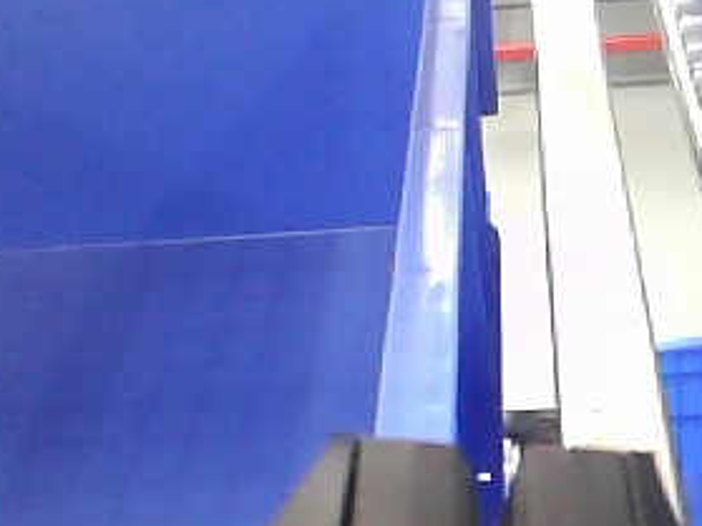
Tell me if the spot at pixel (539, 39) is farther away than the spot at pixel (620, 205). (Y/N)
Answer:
Y
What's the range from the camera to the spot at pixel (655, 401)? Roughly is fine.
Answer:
44 centimetres
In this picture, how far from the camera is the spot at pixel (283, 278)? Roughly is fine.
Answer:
56 centimetres
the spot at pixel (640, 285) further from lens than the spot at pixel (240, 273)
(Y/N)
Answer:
N
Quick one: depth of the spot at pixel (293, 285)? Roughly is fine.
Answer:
55 centimetres
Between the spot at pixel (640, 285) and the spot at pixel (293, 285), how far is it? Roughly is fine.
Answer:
15 centimetres
